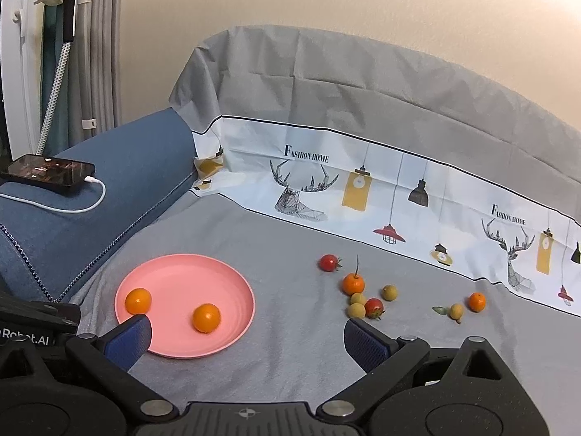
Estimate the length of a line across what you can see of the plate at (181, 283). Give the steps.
Real size: about 20.1 cm
Edges: (114, 306), (255, 306)
Size in pixels = 255 - 114 = 141 px
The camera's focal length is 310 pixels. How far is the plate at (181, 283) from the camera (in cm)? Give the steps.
Distance from the camera = focal length * real size / size in pixels = 310 * 20.1 / 141 = 44.2 cm
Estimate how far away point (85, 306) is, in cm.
39.3
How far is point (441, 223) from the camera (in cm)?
68.3
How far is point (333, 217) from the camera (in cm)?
69.9
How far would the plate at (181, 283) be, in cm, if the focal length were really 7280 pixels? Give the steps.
Distance from the camera = focal length * real size / size in pixels = 7280 * 20.1 / 141 = 1037.8 cm
